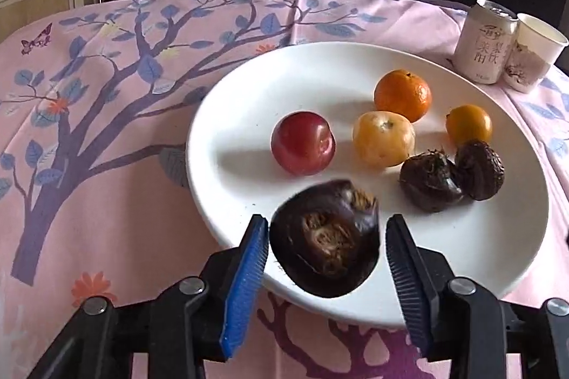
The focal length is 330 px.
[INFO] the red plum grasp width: 3.9 cm
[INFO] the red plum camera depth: 19.7 cm
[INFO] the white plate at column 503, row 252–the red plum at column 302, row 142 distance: 14.4 cm
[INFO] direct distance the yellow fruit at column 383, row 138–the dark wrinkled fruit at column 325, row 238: 11.9 cm
